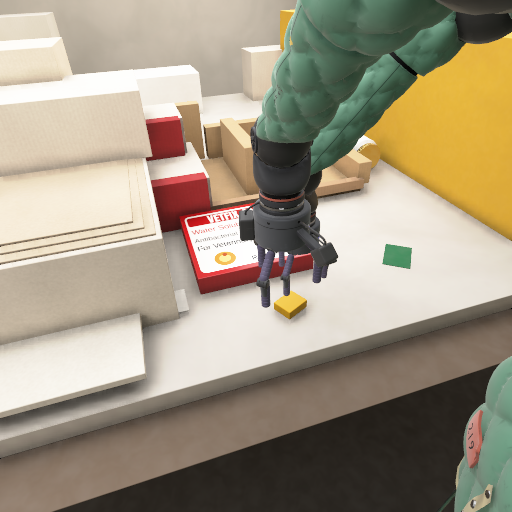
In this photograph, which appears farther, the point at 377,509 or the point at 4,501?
the point at 377,509

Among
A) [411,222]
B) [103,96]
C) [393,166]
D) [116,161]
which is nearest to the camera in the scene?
[103,96]

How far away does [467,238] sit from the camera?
1.08 metres

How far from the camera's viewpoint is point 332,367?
79.6cm

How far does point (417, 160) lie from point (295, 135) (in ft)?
3.73

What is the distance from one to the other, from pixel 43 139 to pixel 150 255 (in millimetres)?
512

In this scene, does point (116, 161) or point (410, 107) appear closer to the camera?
point (116, 161)

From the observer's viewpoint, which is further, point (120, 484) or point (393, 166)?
point (393, 166)

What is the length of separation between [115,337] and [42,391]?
153 millimetres

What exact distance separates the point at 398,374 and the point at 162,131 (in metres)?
0.98

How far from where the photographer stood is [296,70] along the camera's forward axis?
29.5 centimetres

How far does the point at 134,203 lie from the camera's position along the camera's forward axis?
0.84 metres

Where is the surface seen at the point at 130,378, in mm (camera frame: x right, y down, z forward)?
(-227, 221, 683)

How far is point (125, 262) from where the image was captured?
737 millimetres

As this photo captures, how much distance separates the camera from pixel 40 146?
0.99 metres

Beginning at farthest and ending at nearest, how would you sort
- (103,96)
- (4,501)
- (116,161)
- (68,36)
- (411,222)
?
(68,36), (411,222), (116,161), (103,96), (4,501)

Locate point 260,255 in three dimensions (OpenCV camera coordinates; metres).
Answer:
(0.008, -0.001, 0.644)

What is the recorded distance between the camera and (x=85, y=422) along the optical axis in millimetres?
682

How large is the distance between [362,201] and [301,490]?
0.98m

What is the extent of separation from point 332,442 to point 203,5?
120.68 inches

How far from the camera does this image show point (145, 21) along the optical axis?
2.82 metres

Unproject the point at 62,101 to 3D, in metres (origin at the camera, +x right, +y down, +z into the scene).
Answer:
(-0.484, -0.386, 0.945)

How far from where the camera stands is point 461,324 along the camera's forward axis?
2.889ft
